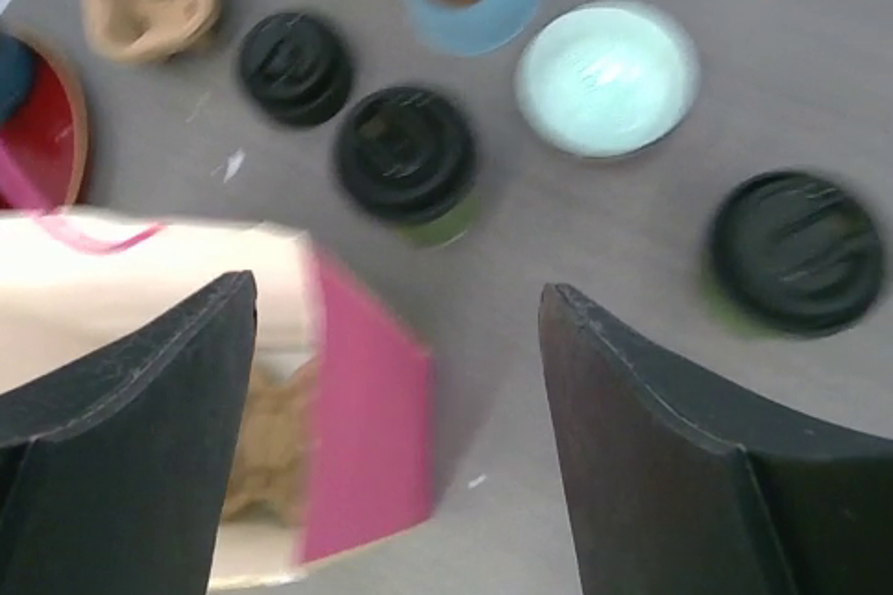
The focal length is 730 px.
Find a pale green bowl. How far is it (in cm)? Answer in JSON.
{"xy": [609, 72], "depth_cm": 51.3}
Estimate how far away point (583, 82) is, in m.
0.519
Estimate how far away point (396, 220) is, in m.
0.419
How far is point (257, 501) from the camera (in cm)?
45.0
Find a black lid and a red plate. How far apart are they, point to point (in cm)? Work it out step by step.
Black lid: at (797, 248), depth ≈ 36.1 cm
Red plate: at (45, 137), depth ≈ 61.4 cm
Offset across the image ≈ 51.2 cm
Depth offset = 61.4 − 36.1 = 25.3 cm
Distance = √(offset across the image² + depth offset²) = √(51.2² + 25.3²) = 57.1 cm
